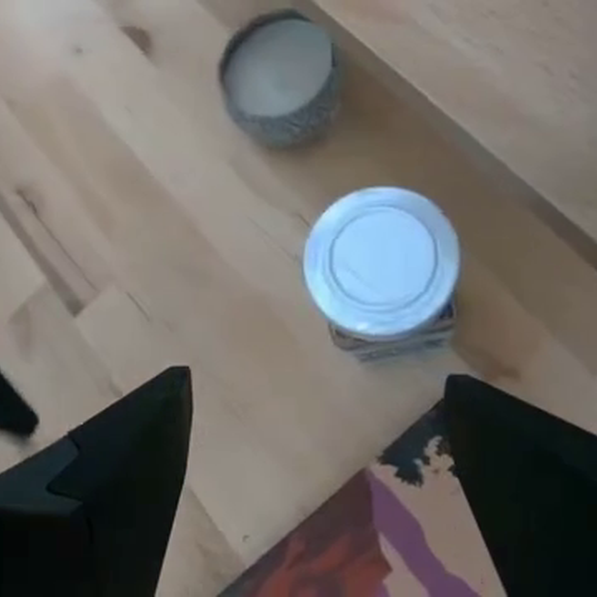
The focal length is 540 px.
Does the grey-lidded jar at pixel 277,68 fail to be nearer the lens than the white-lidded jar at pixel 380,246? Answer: Yes.
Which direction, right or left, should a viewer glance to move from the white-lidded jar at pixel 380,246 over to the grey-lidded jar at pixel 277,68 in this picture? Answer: Left.
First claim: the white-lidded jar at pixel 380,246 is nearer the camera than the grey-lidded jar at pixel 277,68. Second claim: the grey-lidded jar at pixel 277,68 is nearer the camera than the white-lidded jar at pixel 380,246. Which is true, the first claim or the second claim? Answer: The first claim.
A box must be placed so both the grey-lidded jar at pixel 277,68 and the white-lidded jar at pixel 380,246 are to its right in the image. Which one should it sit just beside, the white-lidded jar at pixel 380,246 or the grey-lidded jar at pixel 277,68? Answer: The grey-lidded jar.
